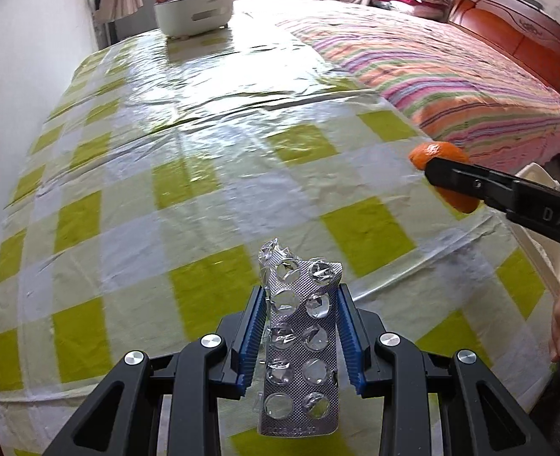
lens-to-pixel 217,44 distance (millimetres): 444
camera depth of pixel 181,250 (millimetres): 171
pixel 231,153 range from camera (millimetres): 228
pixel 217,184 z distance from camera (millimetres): 206
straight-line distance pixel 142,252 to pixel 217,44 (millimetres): 491
